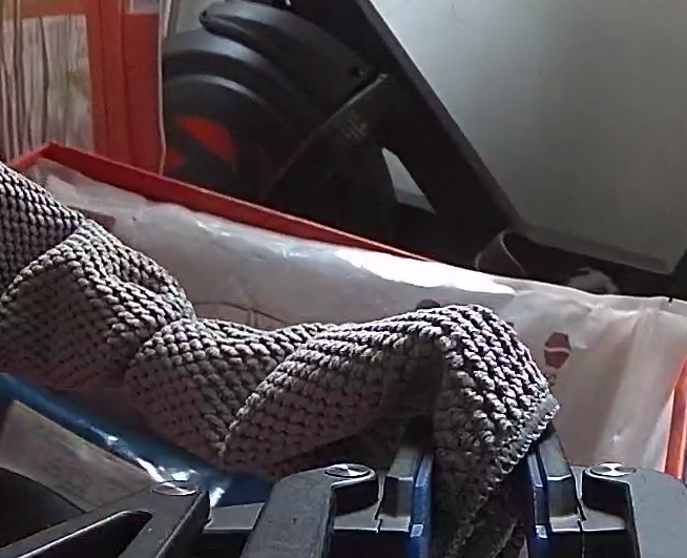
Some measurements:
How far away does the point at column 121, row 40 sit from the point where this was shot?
74.1 cm
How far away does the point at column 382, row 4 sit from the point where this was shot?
109.5 cm
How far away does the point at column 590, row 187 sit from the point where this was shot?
103.0 cm
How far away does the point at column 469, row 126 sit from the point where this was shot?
109.4 cm
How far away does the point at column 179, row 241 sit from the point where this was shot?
30.5 cm
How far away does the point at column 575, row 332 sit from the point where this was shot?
26.3 cm
